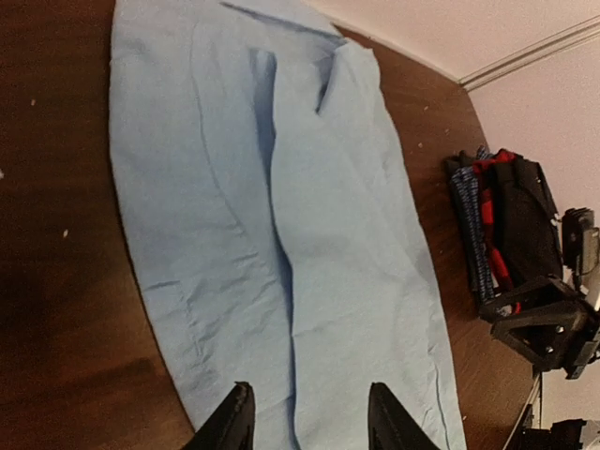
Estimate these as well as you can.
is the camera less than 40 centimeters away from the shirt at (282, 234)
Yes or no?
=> yes
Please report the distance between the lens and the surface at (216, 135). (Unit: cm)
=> about 18.1 centimeters
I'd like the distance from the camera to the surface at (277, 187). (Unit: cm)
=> about 19.9 centimeters
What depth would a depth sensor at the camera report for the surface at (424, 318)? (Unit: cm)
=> about 28.8 centimeters
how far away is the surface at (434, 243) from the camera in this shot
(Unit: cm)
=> about 34.1 centimeters
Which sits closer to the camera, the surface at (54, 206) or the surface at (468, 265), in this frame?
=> the surface at (54, 206)
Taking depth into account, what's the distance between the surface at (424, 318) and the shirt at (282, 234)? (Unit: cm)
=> about 17.9 centimeters
